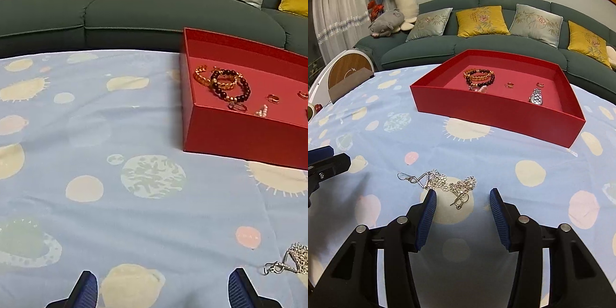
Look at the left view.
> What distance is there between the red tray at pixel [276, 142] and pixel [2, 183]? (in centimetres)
Somewhere around 23.6 cm.
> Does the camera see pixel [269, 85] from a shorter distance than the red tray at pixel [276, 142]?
No.
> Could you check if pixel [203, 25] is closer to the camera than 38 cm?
No.
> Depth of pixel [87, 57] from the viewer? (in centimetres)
It's about 39.0 cm away.
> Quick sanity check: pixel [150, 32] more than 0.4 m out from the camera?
Yes.
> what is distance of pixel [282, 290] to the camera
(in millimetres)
It's 149 mm away.
